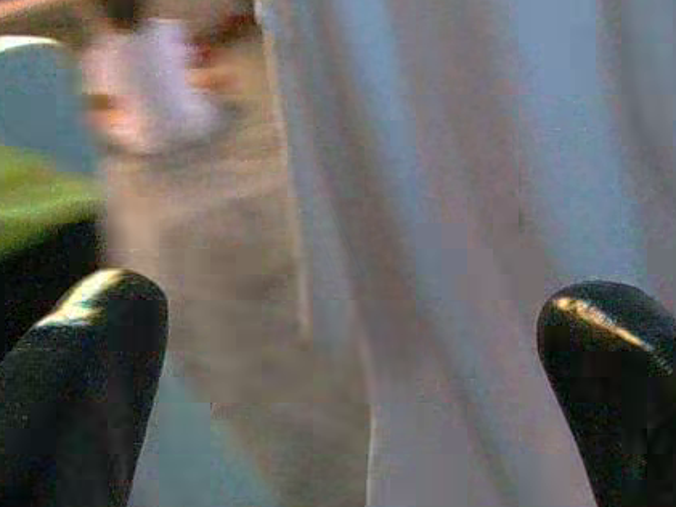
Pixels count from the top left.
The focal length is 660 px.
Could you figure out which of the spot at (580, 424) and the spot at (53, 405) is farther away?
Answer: the spot at (580, 424)
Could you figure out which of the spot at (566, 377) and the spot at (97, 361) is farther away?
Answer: the spot at (566, 377)
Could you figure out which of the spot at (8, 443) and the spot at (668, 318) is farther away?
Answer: the spot at (668, 318)
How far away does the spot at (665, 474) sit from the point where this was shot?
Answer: 71 mm
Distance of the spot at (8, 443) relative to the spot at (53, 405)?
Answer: 6 mm
